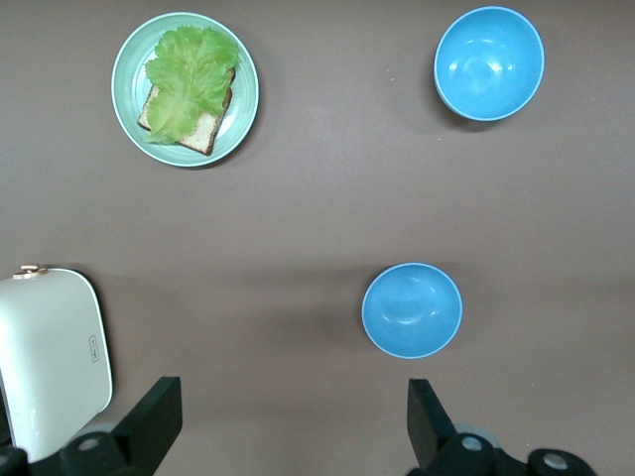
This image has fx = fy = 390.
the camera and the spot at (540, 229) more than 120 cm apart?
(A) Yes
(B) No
B
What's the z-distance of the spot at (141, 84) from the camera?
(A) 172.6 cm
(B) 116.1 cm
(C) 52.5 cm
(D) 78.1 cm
C
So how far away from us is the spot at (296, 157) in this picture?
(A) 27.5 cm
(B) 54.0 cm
B
